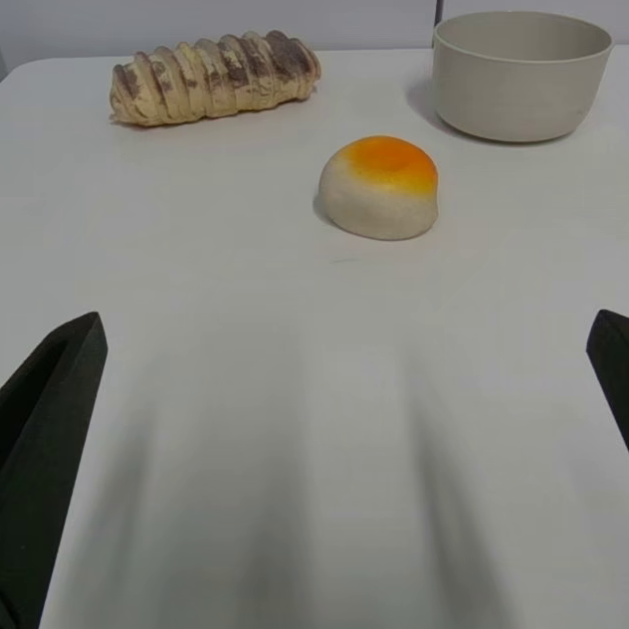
Input: in this photo, which way does the striped brown bread roll at [211, 80] have to slide to end up at the orange-topped bun at [379, 179]: right or left? Return JSON.
Output: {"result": "right"}
Input: Is the striped brown bread roll at [211, 80] over 43 mm across? Return JSON.
Output: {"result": true}
Input: At a 81 mm opening, is the orange-topped bun at [379, 179] narrow enough for the gripper fingers? Return JSON.
Output: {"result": true}
Input: To place the orange-topped bun at [379, 179] at the striped brown bread roll at [211, 80], would a person move it down or up in the picture? Return JSON.
Output: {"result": "up"}
